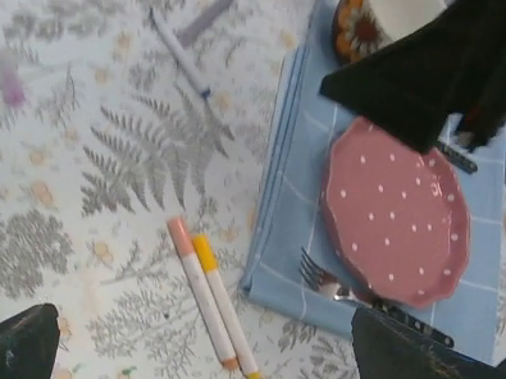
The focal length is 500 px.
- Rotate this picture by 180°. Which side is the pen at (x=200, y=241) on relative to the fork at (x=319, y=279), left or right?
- right
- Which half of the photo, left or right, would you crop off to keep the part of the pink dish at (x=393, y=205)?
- left
